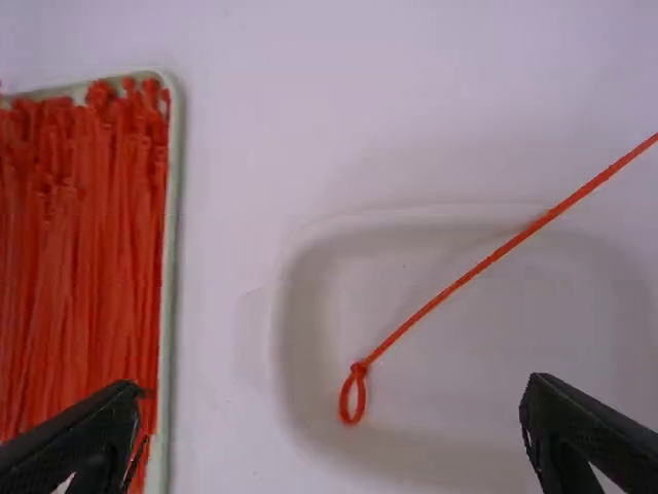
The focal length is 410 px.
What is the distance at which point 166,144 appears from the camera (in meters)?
0.30

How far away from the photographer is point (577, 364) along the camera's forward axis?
0.673ft

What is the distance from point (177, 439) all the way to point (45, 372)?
14.7 cm

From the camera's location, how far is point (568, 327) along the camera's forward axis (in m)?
0.21

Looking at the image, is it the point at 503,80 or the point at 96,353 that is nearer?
the point at 503,80

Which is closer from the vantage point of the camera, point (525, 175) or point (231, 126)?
point (525, 175)

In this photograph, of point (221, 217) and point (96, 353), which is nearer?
point (221, 217)

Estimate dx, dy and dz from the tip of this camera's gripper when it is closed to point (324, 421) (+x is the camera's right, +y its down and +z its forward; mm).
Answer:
(-4, 67, 147)

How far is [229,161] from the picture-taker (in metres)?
0.29

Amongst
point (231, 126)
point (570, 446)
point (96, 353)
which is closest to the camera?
point (570, 446)

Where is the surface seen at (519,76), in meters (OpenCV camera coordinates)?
(0.105, -0.097, 0.222)

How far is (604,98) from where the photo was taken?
0.21m

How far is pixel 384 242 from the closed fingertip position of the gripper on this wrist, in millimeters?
148

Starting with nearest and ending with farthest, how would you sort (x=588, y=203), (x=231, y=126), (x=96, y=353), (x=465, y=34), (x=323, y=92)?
1. (x=588, y=203)
2. (x=465, y=34)
3. (x=323, y=92)
4. (x=231, y=126)
5. (x=96, y=353)

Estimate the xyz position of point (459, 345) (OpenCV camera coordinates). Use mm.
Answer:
(73, 53, 228)

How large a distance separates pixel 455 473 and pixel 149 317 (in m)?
0.24

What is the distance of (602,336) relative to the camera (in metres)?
0.20

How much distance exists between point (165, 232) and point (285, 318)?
127 millimetres

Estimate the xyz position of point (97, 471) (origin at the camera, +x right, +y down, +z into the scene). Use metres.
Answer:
(-0.048, 0.045, 0.081)

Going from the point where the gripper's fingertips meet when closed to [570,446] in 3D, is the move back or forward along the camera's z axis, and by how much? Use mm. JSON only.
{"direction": "back", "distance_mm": 17}

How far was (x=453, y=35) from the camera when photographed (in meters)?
0.24

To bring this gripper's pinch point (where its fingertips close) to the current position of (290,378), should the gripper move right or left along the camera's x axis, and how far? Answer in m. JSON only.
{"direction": "left", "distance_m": 0.024}

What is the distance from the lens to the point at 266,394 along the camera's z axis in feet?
0.75

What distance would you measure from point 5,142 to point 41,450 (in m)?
0.41

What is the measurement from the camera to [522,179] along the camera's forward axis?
220 millimetres

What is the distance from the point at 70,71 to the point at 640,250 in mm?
440

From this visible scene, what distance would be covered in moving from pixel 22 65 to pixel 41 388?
30.3 centimetres
